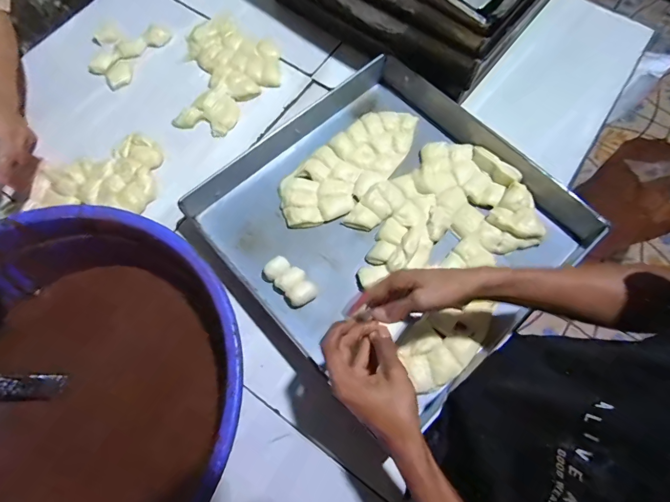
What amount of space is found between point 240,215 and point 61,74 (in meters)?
0.56

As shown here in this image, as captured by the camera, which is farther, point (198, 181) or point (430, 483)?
point (198, 181)

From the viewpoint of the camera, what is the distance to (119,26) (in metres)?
0.80

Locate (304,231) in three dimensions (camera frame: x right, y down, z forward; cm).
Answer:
(-4.9, -3.1, 60.4)

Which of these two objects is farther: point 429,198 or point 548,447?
point 429,198

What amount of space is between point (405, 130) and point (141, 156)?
17.84 inches

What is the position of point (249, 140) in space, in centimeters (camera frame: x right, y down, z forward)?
(-15.3, -19.7, 67.3)

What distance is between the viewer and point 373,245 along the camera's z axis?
0.59 m

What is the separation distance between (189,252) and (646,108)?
218.3cm

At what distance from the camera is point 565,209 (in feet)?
1.93

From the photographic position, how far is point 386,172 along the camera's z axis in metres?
0.63

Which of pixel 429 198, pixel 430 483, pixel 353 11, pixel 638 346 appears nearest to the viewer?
pixel 430 483

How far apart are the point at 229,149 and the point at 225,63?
0.597 feet

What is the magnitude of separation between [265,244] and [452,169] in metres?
0.33

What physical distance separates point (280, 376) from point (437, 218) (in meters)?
0.34

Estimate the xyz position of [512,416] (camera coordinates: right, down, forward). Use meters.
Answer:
(0.190, 0.178, 0.406)

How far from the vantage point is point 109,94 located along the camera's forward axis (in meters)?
0.76

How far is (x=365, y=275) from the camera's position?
0.57 m

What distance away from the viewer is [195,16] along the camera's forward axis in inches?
30.84

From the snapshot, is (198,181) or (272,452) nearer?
(272,452)

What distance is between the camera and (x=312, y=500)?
47.9 centimetres

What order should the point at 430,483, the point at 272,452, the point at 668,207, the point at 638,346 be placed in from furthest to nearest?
the point at 668,207 > the point at 272,452 > the point at 638,346 > the point at 430,483

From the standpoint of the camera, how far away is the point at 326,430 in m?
0.51
